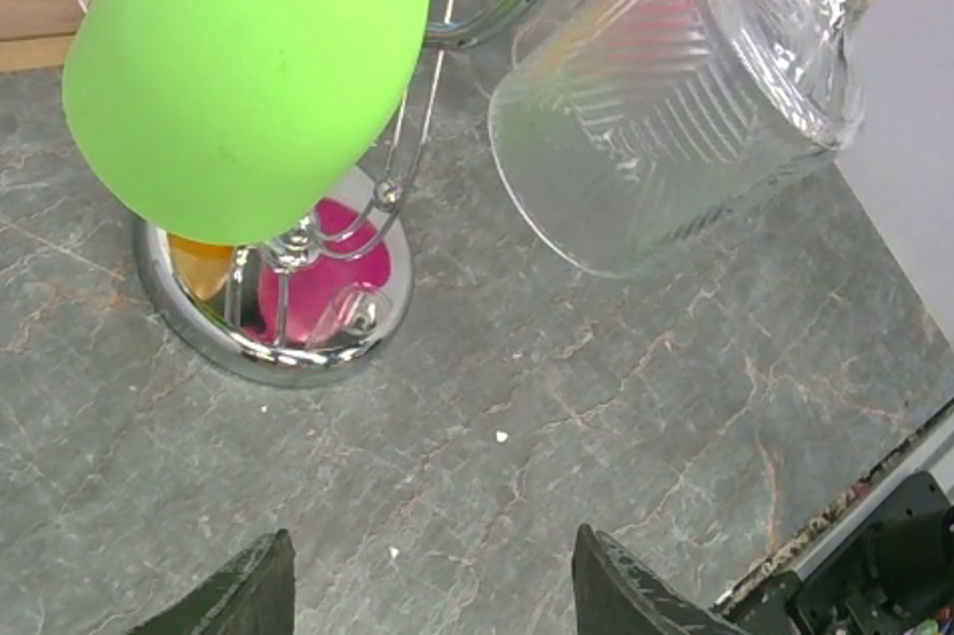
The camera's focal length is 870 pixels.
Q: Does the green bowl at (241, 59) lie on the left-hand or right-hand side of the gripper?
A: Left
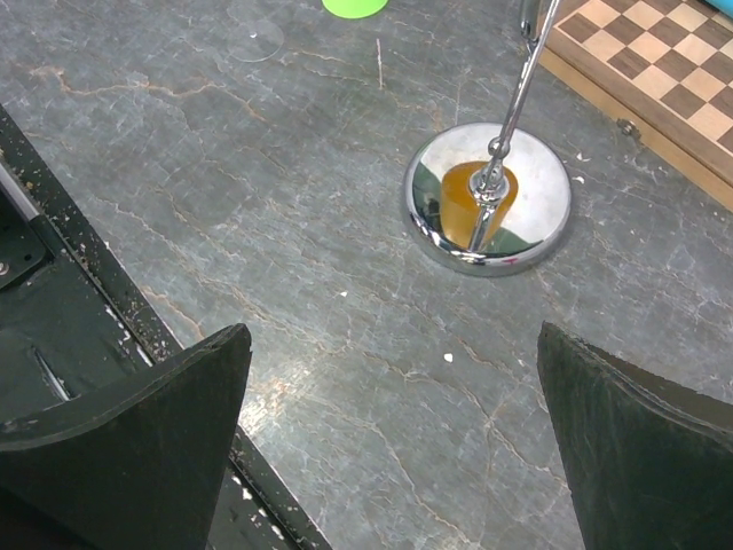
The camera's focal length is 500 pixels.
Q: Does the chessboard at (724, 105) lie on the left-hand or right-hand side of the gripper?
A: Right
